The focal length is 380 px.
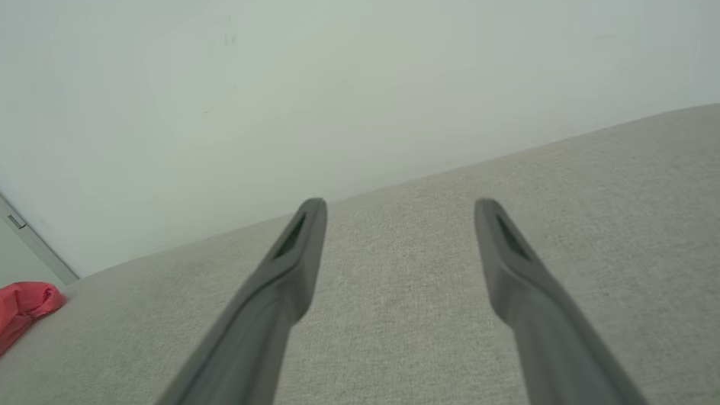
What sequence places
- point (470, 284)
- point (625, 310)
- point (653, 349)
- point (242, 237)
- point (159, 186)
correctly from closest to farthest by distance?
point (653, 349) → point (625, 310) → point (470, 284) → point (242, 237) → point (159, 186)

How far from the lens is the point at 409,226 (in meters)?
0.386

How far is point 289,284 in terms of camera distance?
0.279 feet

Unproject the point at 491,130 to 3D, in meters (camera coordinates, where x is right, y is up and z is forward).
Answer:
(0.222, 0.123, 0.608)

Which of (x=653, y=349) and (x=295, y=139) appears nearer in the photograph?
(x=653, y=349)

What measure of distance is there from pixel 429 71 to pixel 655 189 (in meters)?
0.376

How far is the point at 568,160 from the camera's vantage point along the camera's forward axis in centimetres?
38.6

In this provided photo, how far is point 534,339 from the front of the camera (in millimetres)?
68

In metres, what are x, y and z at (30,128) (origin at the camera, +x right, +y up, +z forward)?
(-0.642, 0.145, 0.759)

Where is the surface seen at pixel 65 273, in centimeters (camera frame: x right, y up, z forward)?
(-70.4, -16.9, 94.3)

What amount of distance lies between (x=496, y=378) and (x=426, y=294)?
0.087 meters

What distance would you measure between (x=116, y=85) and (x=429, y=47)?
555mm

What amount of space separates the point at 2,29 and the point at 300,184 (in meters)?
0.582

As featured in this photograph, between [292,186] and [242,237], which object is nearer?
[242,237]

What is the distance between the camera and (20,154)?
2.604 feet

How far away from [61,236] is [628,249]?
1.093 metres

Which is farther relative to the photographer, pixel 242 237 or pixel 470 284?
pixel 242 237

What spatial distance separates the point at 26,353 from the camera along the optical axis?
48.9 centimetres

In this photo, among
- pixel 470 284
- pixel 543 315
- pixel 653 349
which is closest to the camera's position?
pixel 543 315

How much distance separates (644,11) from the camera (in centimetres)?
48.6

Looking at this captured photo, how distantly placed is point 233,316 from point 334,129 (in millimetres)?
598

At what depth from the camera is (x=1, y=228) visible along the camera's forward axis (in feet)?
2.766

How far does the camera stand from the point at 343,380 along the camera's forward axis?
0.261 metres
